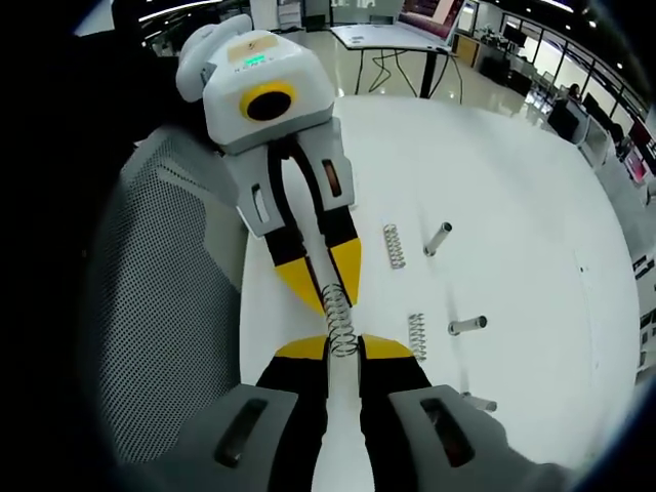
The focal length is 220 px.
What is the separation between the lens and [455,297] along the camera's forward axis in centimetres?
22.0

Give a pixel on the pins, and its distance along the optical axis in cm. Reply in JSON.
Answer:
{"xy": [438, 239], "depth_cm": 21.3}

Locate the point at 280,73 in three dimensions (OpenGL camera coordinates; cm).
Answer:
(-2.4, 7.2, -7.0)

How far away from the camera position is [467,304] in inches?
8.44

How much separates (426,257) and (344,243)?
0.148 m

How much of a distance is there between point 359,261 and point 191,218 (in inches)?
8.11

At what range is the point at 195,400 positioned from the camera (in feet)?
0.500

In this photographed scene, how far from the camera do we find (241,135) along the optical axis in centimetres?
10.4

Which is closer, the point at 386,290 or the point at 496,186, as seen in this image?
the point at 386,290

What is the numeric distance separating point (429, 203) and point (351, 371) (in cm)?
23.7

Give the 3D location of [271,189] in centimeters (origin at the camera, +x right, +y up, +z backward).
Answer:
(-4.3, 3.4, -13.4)

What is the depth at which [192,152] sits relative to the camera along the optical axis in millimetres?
213

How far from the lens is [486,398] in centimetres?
15.7

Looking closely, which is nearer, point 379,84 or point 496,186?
point 496,186

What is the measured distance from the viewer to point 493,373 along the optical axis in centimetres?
17.0

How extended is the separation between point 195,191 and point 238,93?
0.206 m

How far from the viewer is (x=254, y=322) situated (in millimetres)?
218

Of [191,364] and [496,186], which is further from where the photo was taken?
[496,186]
